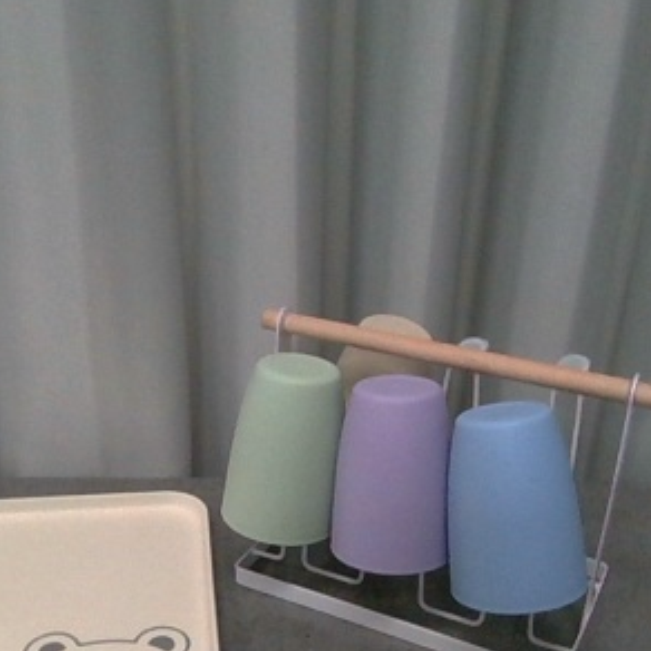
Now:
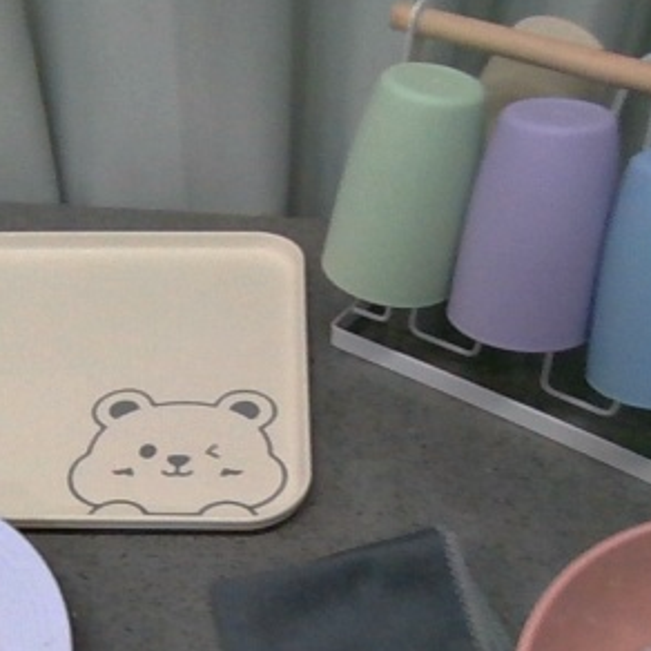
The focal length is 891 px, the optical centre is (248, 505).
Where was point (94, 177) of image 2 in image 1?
[20, 452]
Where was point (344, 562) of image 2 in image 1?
out of view
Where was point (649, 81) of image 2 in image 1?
[464, 360]
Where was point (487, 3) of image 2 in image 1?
[341, 304]
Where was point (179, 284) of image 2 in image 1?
[98, 539]
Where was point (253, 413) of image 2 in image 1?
[168, 646]
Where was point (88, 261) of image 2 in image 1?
[16, 524]
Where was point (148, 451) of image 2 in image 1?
out of view
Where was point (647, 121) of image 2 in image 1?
[470, 388]
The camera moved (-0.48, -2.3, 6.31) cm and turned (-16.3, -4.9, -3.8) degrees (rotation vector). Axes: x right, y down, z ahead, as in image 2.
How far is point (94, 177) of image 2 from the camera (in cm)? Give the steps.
Match in image 1: (20, 452)
Lens distortion: small
Corrected for the turn = (20, 452) rotated by (16.3, 4.9, 3.8) degrees = (101, 176)
Shift in x = 101 - 94 = 7 px, too small to triangulate
Depth: about 67.5 cm
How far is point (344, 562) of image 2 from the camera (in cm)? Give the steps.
Match in image 1: out of view, so can't triangulate
Depth: about 42.1 cm
